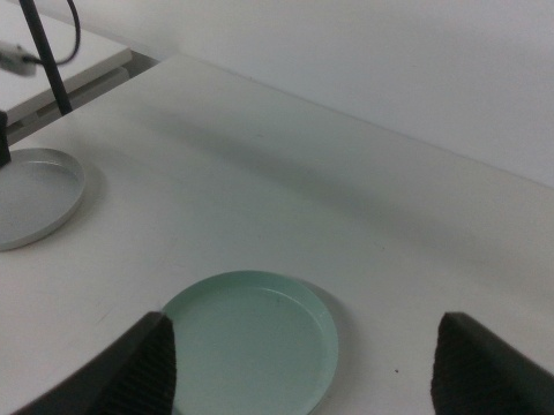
distance camera to the mint bowl seen at 249,345 - 50 centimeters.
the mint bowl seen at 249,345 lateral position vs fingertips - Left 3 centimeters.
